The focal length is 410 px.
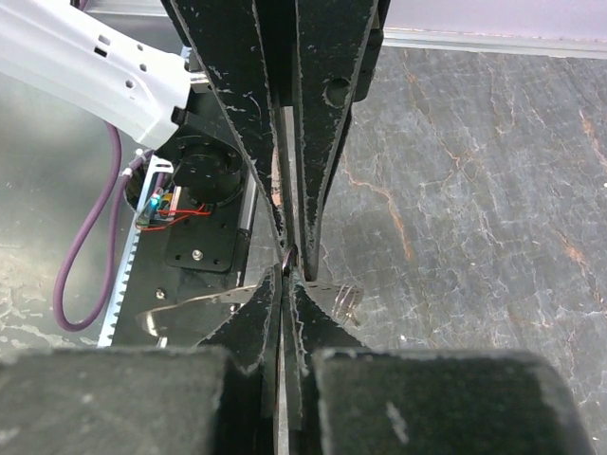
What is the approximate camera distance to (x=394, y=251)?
16.79 inches

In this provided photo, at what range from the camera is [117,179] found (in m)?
0.457

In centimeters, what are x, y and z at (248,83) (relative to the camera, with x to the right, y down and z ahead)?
(-1.6, -4.2, 11.8)

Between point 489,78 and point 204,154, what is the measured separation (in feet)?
1.257

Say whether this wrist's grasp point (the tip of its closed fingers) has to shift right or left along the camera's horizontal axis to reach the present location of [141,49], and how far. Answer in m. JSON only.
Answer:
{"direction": "left", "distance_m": 0.113}

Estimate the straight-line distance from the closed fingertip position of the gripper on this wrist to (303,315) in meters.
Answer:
0.053

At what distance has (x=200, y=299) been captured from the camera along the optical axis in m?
0.402

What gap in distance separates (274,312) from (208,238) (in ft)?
1.088

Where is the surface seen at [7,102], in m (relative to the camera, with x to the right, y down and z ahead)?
(-0.374, -0.157, 0.498)

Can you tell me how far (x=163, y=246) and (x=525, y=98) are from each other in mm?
456

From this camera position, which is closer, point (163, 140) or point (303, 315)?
point (303, 315)

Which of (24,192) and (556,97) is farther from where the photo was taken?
(556,97)

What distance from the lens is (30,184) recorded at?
0.453 m

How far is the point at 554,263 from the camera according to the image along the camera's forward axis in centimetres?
42.2

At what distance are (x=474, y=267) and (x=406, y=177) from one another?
0.391 feet

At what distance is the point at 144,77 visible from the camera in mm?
291

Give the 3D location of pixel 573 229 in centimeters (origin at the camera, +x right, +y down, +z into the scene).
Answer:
(28.1, 0.2, 43.6)

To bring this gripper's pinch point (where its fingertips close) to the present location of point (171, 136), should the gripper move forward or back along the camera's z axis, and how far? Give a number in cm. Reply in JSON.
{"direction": "forward", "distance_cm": 16.5}

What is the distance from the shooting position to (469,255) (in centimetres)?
42.5

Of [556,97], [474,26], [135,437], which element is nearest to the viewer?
[135,437]

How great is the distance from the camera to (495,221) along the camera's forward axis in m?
0.439

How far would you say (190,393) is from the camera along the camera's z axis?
0.102 feet

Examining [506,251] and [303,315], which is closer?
[303,315]

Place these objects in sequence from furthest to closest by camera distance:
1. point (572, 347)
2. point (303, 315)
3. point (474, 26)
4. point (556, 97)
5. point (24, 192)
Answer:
point (474, 26) → point (556, 97) → point (24, 192) → point (572, 347) → point (303, 315)

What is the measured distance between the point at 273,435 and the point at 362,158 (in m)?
0.429

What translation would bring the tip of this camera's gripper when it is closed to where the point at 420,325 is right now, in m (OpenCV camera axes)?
(0.120, 0.077, 0.248)

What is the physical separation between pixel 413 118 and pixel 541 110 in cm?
15.2
